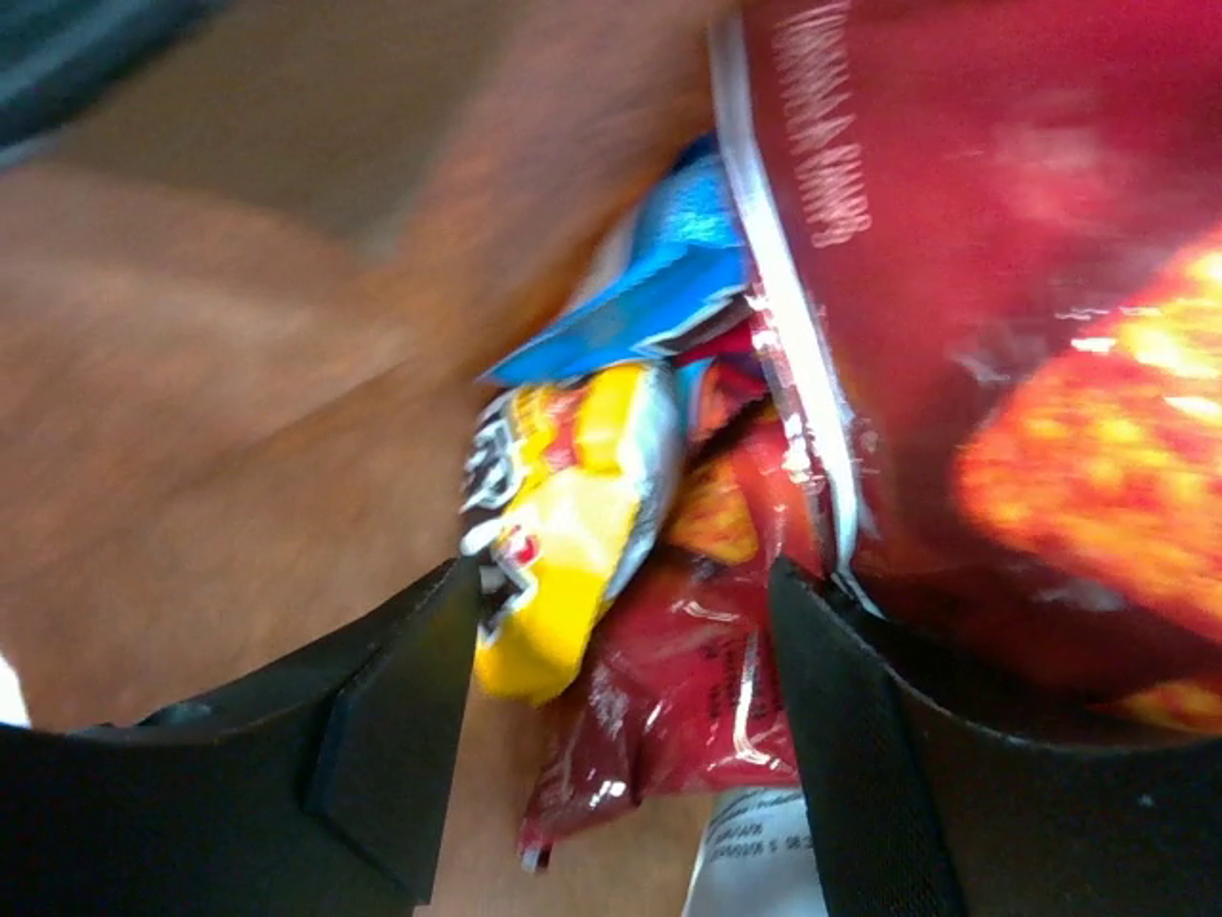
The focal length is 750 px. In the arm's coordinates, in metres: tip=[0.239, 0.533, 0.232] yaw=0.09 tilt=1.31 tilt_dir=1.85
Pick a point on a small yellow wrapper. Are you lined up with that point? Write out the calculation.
Small yellow wrapper: at (575, 516)
Going straight down, the gripper lands at: (686, 584)
Error right in the image ≈ -0.010 m
Error up in the image ≈ 0.011 m
Image right, in the arm's axes = (cos(yaw), sin(yaw)) = (cos(0.09), sin(0.09)) = (0.996, 0.090)
Image up, in the arm's axes = (-sin(yaw), cos(yaw)) = (-0.090, 0.996)
Move = error right * image right + error up * image up = -0.010 * (0.996, 0.090) + 0.011 * (-0.090, 0.996) = (-0.011, 0.010) m
New position = tip + move = (0.239, 0.533) + (-0.011, 0.010) = (0.228, 0.543) m
Distance to move = sqrt((-0.011)^2 + 0.010^2) = 0.015 m
Lined up (within 0.02 m)? 0.015 < 0.02, so yes
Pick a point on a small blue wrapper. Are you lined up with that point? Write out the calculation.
Small blue wrapper: at (650, 287)
Going straight down, the gripper lands at: (686, 584)
Error right in the image ≈ 0.022 m (as if seen from straight overhead; perspective puts the point's pixel left of the landing spot)
Error up in the image ≈ 0.043 m
Image right, in the arm's axes = (cos(yaw), sin(yaw)) = (cos(0.09), sin(0.09)) = (0.996, 0.090)
Image up, in the arm's axes = (-sin(yaw), cos(yaw)) = (-0.090, 0.996)
Move = error right * image right + error up * image up = 0.022 * (0.996, 0.090) + 0.043 * (-0.090, 0.996) = (0.018, 0.045) m
New position = tip + move = (0.239, 0.533) + (0.018, 0.045) = (0.257, 0.578) m
Distance to move = sqrt(0.018^2 + 0.045^2) = 0.048 m
Lined up (within 0.02 m)? 0.048 >= 0.02, so no
